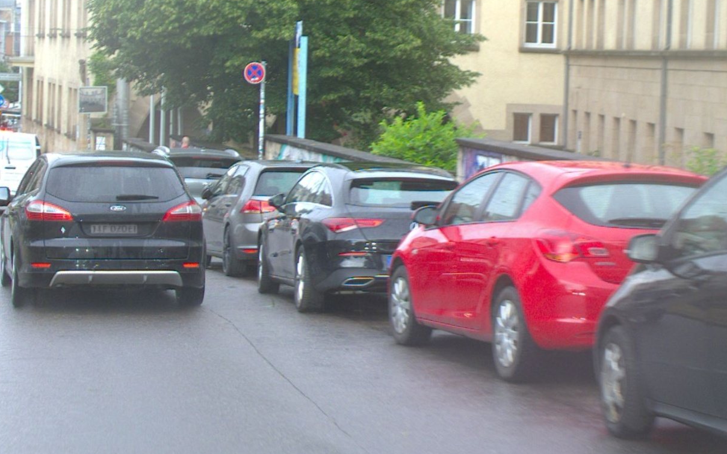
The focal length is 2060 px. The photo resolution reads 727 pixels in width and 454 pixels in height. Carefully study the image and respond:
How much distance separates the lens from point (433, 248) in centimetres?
1582

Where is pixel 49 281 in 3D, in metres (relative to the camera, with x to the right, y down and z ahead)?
(-2.77, 0.48, 18.20)

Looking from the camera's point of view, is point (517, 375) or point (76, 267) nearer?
point (517, 375)

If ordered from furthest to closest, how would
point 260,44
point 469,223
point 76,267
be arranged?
point 260,44 → point 76,267 → point 469,223

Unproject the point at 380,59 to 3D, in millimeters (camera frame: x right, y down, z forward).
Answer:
(386, -3757, 46403)

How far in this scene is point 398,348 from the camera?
16202 millimetres

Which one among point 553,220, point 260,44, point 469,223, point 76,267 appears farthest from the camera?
point 260,44

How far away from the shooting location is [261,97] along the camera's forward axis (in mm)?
47599

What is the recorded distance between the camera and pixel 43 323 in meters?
18.2

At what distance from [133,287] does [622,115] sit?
49970 millimetres

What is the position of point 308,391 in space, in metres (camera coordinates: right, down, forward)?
(-0.36, 1.05, 13.36)

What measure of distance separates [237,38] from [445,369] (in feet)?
106

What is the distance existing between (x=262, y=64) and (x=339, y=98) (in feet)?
7.42

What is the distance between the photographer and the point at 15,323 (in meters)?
18.2

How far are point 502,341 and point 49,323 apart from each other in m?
5.03

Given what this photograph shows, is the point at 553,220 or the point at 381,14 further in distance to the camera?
the point at 381,14

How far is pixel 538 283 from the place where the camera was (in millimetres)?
13356

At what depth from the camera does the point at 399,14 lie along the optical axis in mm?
47457

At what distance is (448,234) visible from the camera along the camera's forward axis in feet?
50.9

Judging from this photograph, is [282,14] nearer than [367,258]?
No

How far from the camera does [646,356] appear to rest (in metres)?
10.8

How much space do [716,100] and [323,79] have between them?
13910mm

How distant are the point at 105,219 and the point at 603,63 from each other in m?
52.8
